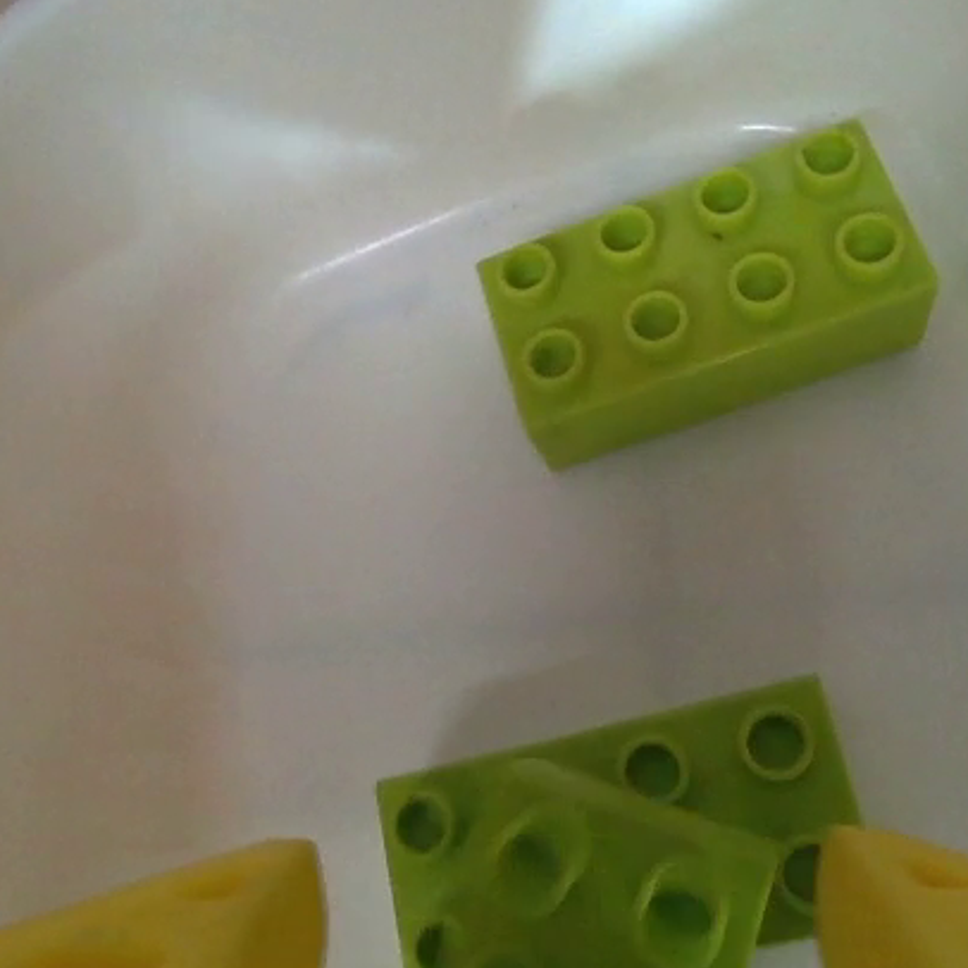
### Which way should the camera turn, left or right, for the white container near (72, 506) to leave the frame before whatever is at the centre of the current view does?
right

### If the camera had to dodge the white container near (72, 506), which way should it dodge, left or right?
right

